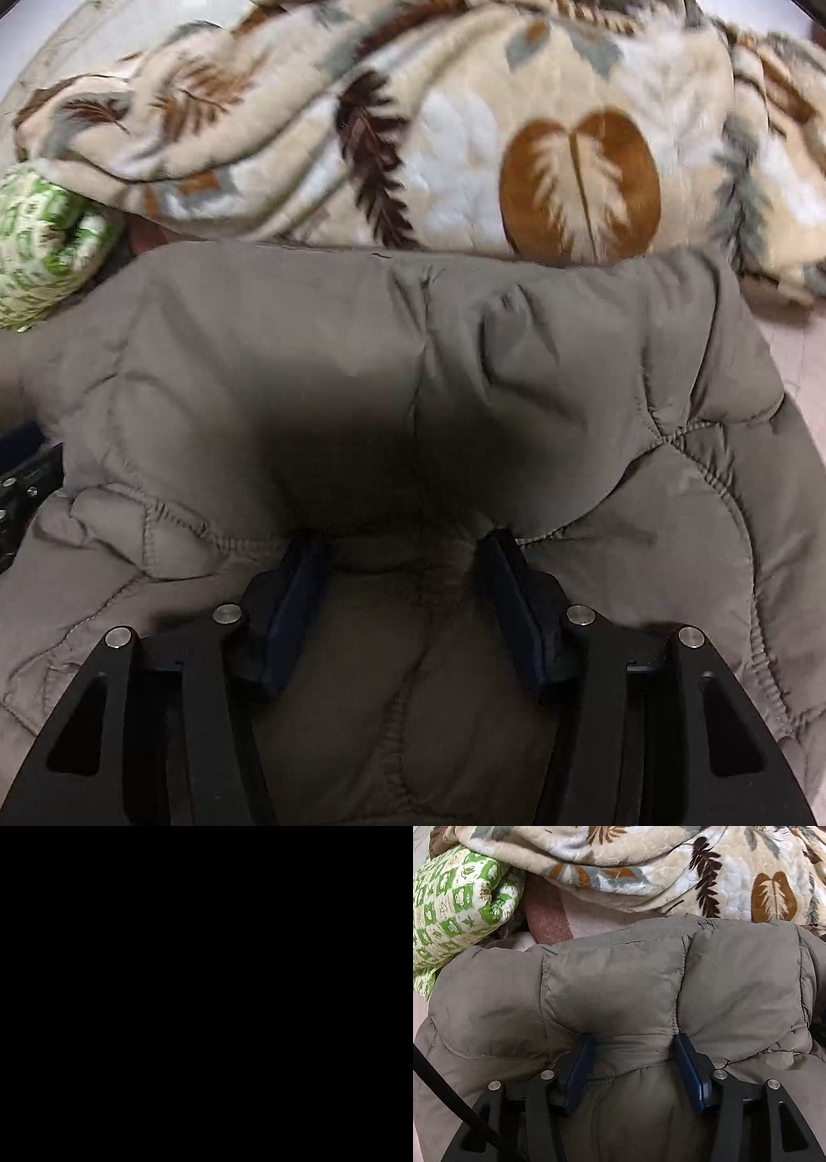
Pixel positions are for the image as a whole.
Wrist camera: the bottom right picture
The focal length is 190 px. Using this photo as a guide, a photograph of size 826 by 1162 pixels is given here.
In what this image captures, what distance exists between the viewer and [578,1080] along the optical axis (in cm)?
8.6

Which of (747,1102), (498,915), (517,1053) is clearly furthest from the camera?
(498,915)

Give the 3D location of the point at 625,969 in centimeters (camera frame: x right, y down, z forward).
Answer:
(0.4, -1.6, 12.3)

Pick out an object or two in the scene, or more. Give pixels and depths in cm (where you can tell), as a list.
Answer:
- bunched leaf-print blanket [665,846]: 20.7 cm
- grey-brown quilted puffer jacket [619,980]: 12.1 cm
- green-and-white pillow [451,913]

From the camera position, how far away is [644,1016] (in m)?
0.120

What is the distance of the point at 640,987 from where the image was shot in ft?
0.395

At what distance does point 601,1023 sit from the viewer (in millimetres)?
123

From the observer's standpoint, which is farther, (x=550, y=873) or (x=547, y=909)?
(x=547, y=909)

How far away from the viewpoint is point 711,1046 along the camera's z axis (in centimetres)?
11.5

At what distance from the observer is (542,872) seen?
197mm

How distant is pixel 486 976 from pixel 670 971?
0.133m

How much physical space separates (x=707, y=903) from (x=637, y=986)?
0.238 m

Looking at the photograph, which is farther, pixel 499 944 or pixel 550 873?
pixel 499 944

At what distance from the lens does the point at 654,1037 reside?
0.119 meters

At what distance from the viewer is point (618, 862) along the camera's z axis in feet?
0.695

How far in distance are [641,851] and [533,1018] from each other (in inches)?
9.83

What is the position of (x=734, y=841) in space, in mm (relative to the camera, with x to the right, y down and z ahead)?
(190, -260, 196)

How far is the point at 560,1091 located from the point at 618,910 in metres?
0.258
